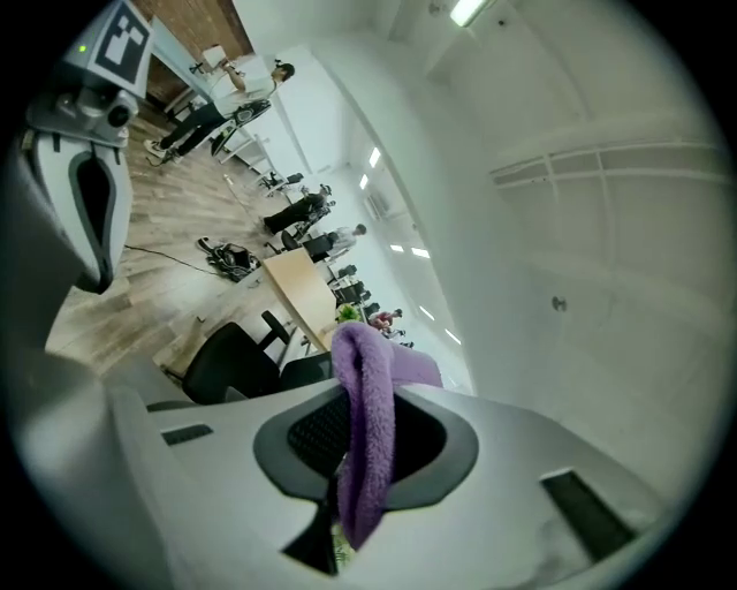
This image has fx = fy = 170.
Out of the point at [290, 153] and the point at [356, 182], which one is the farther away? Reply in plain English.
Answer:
The point at [356, 182] is the more distant one.
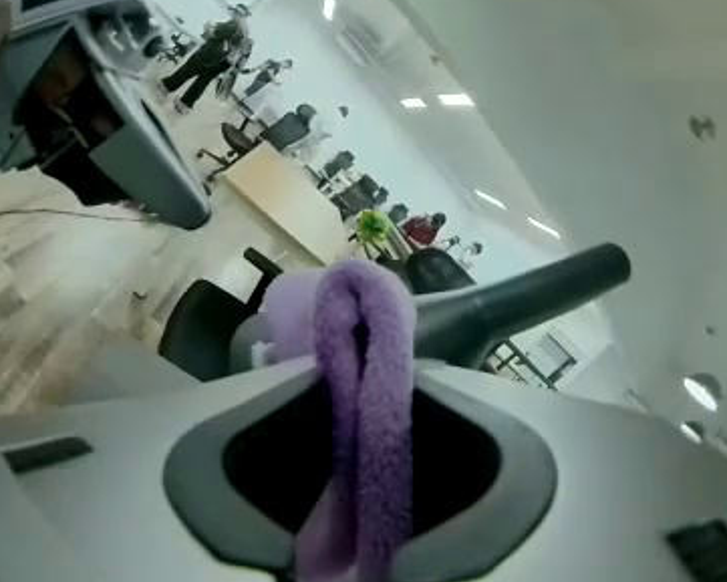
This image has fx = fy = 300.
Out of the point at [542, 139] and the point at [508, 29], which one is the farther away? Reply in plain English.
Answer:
The point at [542, 139] is the more distant one.
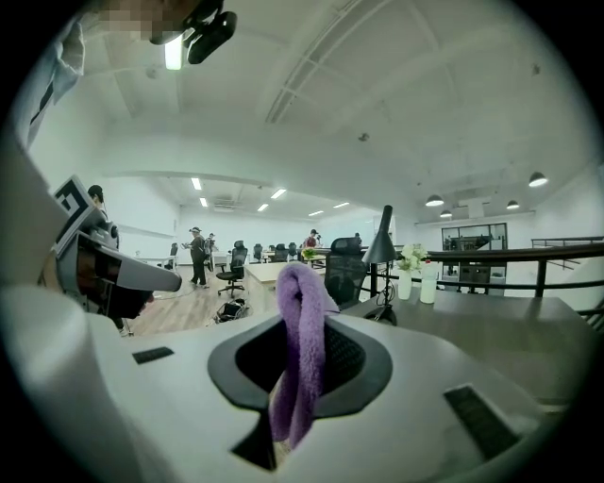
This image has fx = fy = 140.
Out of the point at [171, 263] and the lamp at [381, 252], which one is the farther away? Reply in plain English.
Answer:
The point at [171, 263] is the more distant one.
